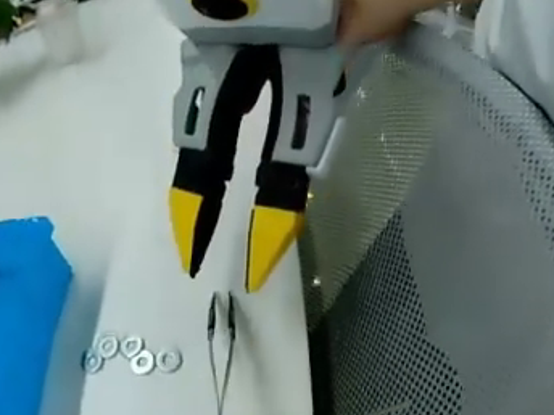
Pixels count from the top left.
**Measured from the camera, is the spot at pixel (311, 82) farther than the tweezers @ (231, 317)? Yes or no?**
No

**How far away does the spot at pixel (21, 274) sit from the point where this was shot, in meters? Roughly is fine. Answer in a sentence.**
The spot at pixel (21, 274) appears at a camera distance of 0.21 meters.

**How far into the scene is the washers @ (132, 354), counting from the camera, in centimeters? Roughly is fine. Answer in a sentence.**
In this image, the depth of the washers @ (132, 354) is roughly 18 centimeters.

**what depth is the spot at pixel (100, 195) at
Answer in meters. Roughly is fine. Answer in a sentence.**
The spot at pixel (100, 195) lies at roughly 0.28 meters from the camera.

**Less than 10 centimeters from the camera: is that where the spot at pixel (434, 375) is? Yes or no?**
No

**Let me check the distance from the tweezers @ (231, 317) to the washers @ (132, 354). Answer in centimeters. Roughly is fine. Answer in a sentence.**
distance from the tweezers @ (231, 317) to the washers @ (132, 354) is roughly 7 centimeters

